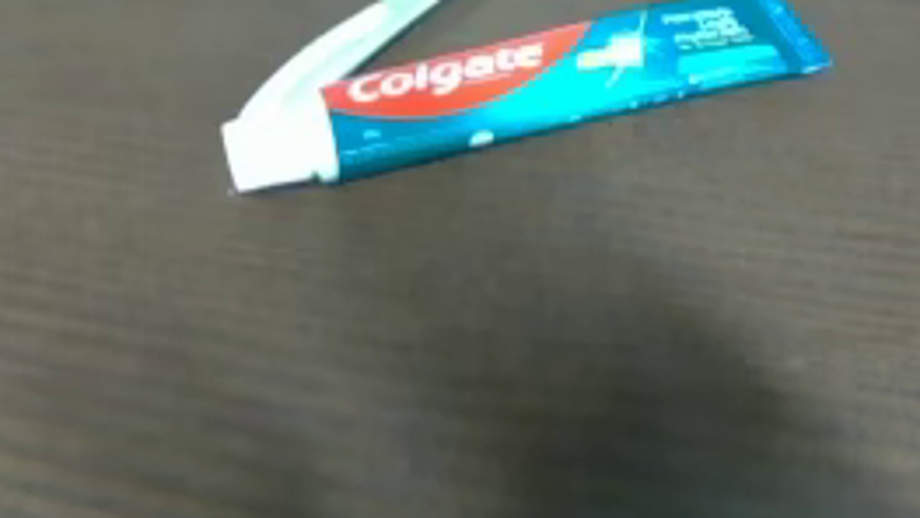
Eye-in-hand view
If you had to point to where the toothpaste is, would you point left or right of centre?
Right.
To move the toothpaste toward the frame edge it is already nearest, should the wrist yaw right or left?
Left.
